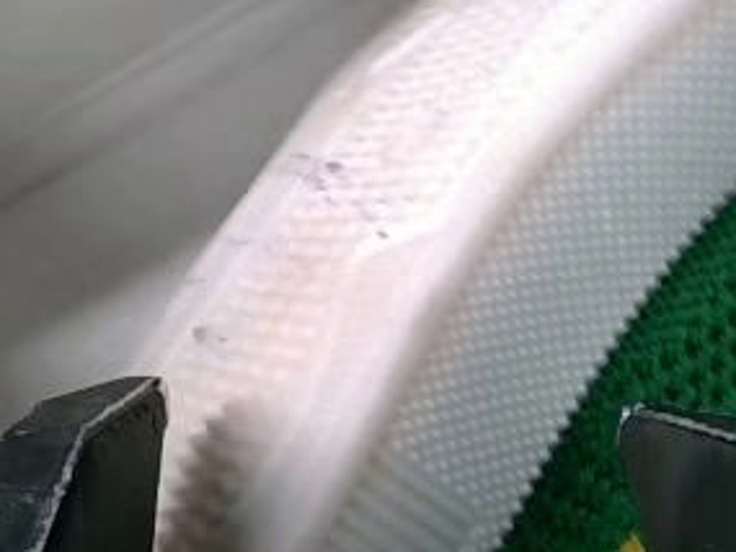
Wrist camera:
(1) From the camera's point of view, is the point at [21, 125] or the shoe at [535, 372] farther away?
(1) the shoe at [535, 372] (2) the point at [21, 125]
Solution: 2
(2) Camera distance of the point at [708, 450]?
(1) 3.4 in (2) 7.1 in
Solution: 1
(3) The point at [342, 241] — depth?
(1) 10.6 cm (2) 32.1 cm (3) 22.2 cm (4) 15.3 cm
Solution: 1
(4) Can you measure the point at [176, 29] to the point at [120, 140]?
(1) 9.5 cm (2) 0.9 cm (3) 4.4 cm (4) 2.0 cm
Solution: 4
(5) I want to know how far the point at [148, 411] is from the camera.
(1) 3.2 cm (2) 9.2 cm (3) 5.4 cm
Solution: 2
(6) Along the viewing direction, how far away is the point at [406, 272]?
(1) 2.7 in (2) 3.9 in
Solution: 2
